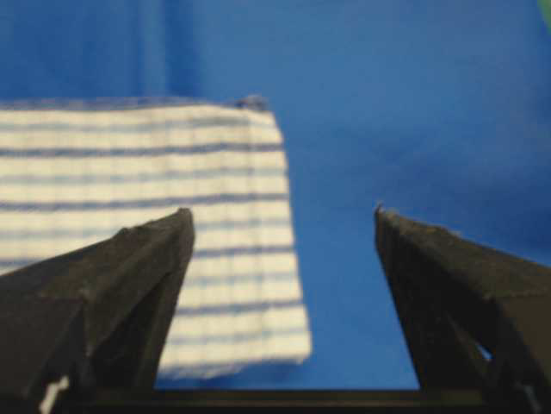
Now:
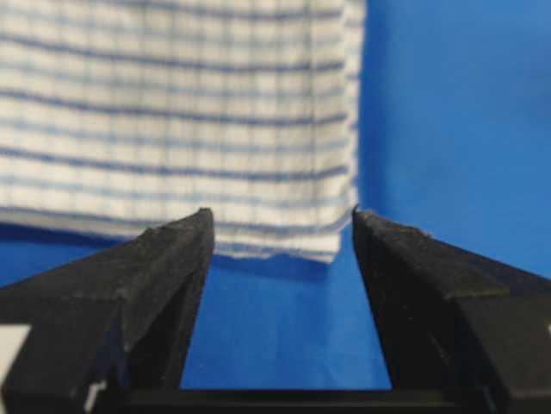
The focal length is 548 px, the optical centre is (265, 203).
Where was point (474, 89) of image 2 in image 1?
[308, 193]
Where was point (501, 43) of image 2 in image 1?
[332, 142]
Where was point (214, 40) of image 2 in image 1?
[32, 175]
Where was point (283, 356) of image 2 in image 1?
out of view
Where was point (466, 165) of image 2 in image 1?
[304, 274]
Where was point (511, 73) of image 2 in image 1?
[345, 171]
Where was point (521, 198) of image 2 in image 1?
[363, 302]
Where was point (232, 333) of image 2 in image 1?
out of view
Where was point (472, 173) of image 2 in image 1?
[311, 282]
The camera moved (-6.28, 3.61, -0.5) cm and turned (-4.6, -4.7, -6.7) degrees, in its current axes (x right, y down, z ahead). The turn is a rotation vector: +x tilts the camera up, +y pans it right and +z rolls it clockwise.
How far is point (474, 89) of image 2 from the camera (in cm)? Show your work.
Match in image 1: (308, 193)
Lens distortion: small
Without the rotation = (308, 193) rotated by (4.6, 4.7, 6.7) degrees = (357, 156)
Shift in x = 357 - 474 = -117 px
Pixels from centre = 357 - 265 = 92 px
Depth = (focal length * move right - pixels from centre * move ahead) / shift = (548 * (-6.28) - 92 * (-0.5)) / (-117) = (-3441.44 - (-46)) / (-117) = -3395.44 / (-117) = 29.0 cm
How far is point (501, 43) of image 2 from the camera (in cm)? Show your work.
Match in image 1: (332, 142)
Lens distortion: small
Without the rotation = (332, 142) rotated by (4.6, 4.7, 6.7) degrees = (389, 107)
Shift in x = 389 - 501 = -112 px
Pixels from centre = 389 - 265 = 124 px
Depth = (focal length * move right - pixels from centre * move ahead) / shift = (548 * (-6.28) - 124 * (-0.5)) / (-112) = (-3441.44 - (-62)) / (-112) = -3379.44 / (-112) = 30.2 cm
